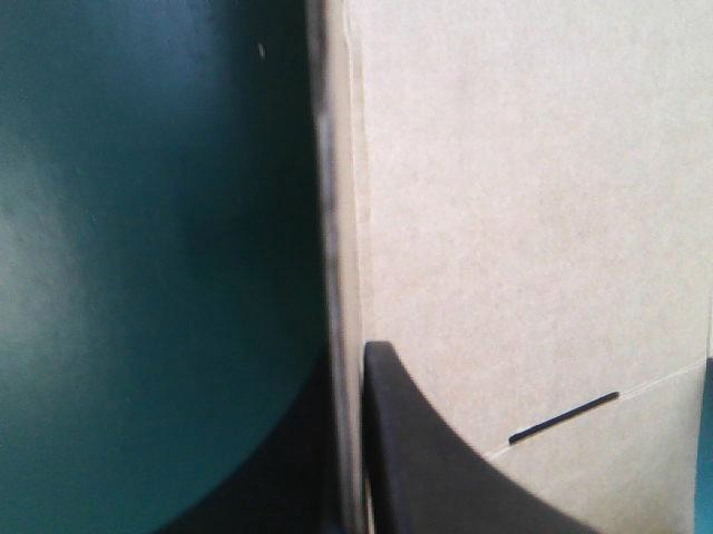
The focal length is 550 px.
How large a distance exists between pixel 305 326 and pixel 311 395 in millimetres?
120

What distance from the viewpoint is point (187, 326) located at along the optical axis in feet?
0.659

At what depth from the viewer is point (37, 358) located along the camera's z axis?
0.627 ft

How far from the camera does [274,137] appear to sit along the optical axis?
19.3 centimetres

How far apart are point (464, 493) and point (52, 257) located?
0.544ft

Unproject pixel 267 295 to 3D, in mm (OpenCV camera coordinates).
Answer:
(-31, 21, 206)

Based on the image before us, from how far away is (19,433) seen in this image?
7.69 inches

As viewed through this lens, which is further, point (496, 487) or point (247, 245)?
point (247, 245)

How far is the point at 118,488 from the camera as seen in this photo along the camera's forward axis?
209 mm

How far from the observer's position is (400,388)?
0.311ft

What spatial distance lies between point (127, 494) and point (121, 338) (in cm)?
6.3

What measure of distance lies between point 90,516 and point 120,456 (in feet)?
0.087

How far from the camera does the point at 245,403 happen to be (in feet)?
0.698

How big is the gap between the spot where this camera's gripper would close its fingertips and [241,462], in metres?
0.121

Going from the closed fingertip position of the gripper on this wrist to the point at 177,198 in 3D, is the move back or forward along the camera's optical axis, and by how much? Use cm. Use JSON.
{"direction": "forward", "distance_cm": 7.0}

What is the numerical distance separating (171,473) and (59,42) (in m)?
0.157

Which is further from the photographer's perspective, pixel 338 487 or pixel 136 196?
pixel 136 196

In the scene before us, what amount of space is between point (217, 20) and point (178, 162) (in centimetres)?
4.8

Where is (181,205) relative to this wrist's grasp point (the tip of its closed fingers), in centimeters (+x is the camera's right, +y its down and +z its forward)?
(-6.1, -4.3, 7.1)

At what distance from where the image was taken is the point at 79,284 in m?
0.189

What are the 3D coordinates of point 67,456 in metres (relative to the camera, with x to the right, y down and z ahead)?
(-0.103, 0.079, 0.201)

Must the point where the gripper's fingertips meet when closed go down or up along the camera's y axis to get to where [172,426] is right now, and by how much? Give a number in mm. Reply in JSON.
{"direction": "down", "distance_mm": 39}

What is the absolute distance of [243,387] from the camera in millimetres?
211

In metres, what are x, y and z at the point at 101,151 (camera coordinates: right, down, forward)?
(-0.081, -0.029, 0.181)
